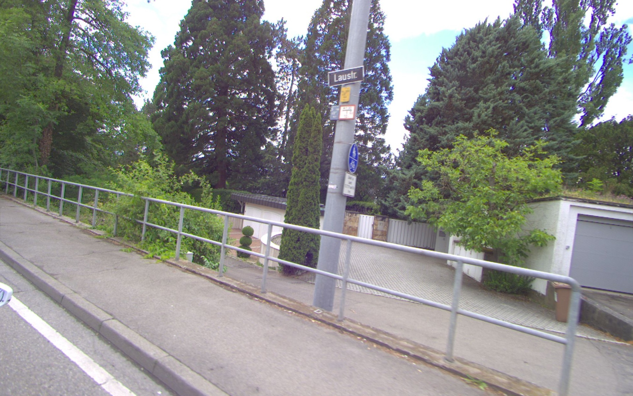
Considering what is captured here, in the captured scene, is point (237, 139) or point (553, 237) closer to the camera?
point (553, 237)

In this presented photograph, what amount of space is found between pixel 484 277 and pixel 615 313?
4.82 metres

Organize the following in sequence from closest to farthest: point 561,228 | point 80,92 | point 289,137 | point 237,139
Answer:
point 561,228, point 80,92, point 289,137, point 237,139

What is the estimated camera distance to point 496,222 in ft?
33.1

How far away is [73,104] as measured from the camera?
53.4 feet

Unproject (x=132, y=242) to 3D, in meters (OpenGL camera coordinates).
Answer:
(-4.02, -0.74, -7.07)

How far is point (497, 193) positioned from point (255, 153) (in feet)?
77.1

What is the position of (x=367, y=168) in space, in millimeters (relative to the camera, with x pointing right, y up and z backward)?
(4012, 3006, -26300)

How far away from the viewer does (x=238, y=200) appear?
2747 centimetres

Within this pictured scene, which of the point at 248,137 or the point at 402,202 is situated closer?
the point at 402,202

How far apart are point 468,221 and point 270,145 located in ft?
88.9

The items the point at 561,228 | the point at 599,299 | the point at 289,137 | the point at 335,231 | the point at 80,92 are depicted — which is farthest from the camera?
the point at 289,137

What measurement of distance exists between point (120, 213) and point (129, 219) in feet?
2.32

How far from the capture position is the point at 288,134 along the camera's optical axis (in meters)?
27.0

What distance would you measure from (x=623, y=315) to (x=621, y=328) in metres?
0.46

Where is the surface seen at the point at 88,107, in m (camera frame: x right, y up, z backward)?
(-11.35, 4.71, -16.09)

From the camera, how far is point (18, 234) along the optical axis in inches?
263

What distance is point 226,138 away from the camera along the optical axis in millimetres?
35017

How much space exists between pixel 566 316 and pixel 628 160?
18.3m

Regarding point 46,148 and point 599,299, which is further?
point 46,148

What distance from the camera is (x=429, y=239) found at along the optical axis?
20.2 metres

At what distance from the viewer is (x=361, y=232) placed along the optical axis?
20.6 metres

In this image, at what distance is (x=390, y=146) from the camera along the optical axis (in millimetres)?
25887
